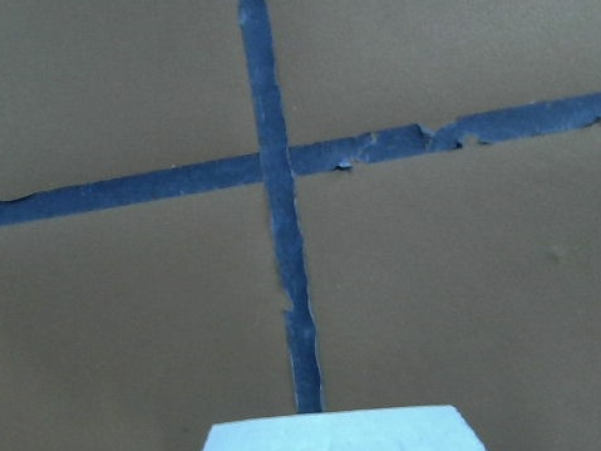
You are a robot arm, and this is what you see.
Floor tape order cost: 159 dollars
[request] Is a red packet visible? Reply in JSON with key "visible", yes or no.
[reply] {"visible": "no"}
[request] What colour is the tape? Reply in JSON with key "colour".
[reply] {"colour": "blue"}
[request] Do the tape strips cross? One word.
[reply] Yes
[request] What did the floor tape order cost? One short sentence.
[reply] The floor tape order cost 159 dollars.
[request] The frayed tape crossing at <274, 165> from the point at <126, 21>, distance, in cm? Leave out the unit.
[reply] 7.4
